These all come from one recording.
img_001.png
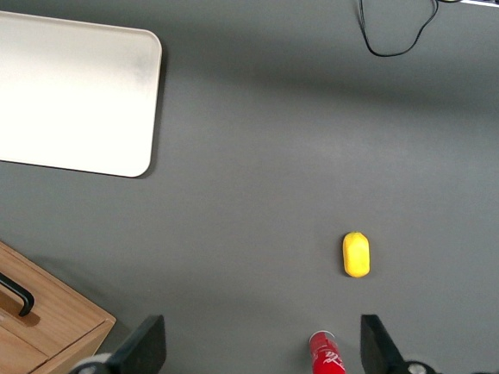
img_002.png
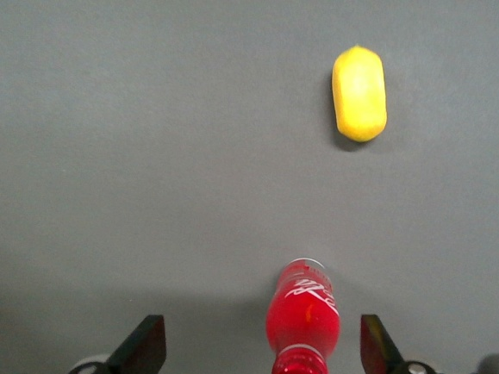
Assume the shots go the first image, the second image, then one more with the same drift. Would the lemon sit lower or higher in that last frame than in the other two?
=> higher
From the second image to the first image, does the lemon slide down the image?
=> yes
